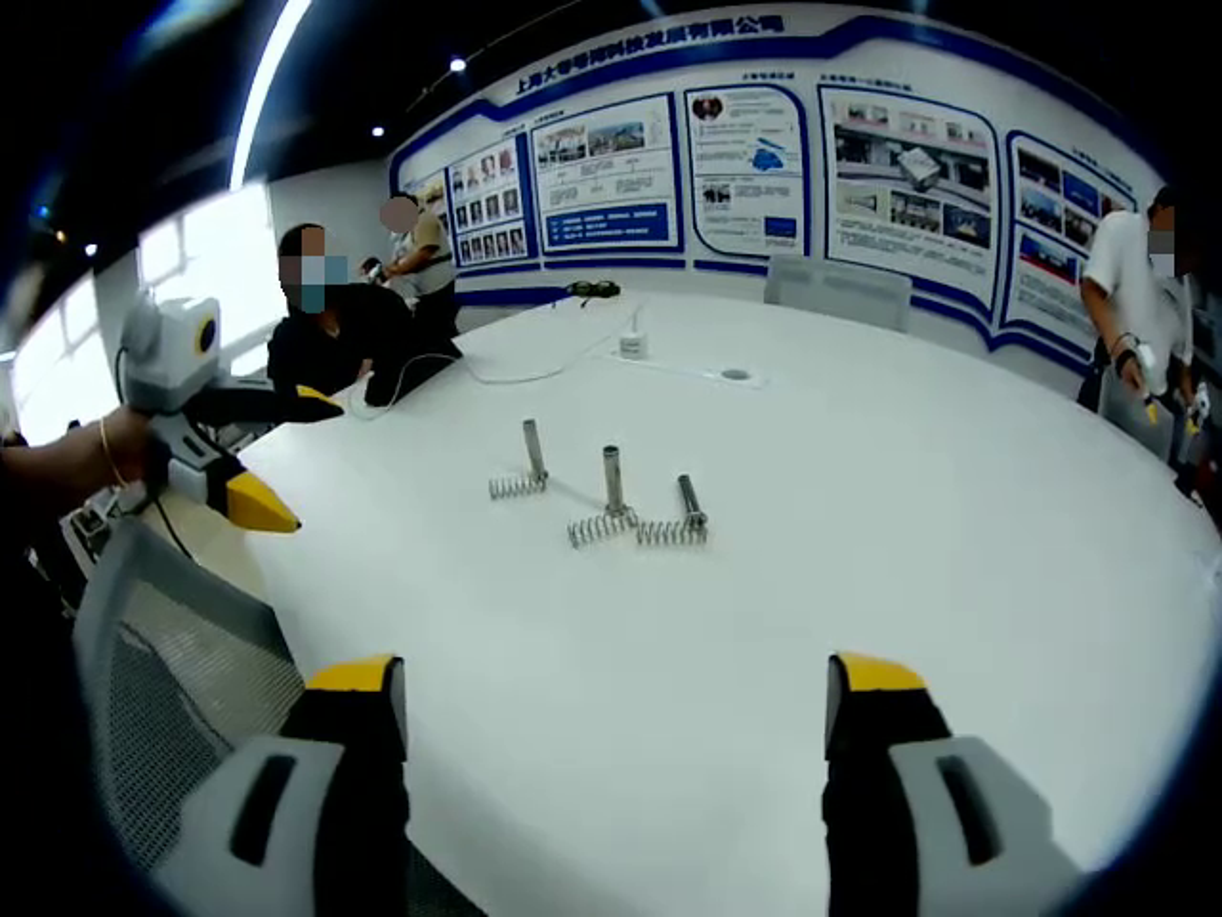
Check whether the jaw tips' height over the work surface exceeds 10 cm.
no
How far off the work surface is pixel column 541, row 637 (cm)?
It's 0.0 cm up.
